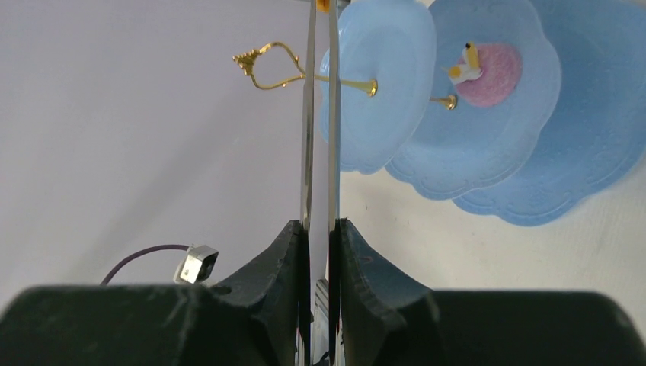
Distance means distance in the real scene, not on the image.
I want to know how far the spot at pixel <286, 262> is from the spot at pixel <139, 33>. 69.0cm
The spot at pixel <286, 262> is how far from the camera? 9.4cm
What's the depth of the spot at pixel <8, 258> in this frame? 62.5cm
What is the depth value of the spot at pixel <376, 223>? 65.5cm
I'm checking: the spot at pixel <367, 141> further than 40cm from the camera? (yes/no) No
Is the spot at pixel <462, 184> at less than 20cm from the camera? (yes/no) No
